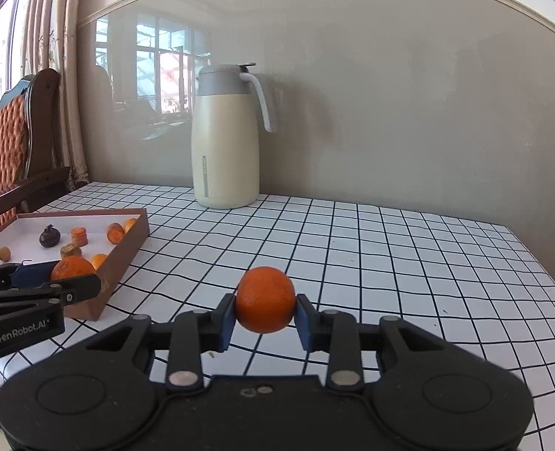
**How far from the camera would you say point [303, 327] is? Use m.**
0.107 meters

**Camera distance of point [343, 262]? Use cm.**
36.6 centimeters

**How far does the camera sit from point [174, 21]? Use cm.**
50.7 centimeters

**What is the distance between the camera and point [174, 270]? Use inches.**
13.4 inches

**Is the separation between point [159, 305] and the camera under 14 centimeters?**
no

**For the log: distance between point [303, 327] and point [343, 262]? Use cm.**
27.1 centimeters

